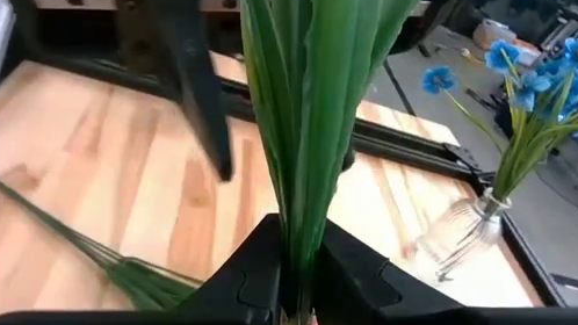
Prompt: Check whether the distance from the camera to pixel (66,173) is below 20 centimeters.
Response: nope

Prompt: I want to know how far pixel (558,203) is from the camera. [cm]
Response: roughly 280.7 centimeters

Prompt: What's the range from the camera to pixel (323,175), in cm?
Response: roughly 8.5 centimeters

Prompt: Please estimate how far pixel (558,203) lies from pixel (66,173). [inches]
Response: roughly 128.8 inches

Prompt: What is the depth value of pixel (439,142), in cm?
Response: roughly 74.4 centimeters

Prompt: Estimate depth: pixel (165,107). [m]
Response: roughly 0.516 meters

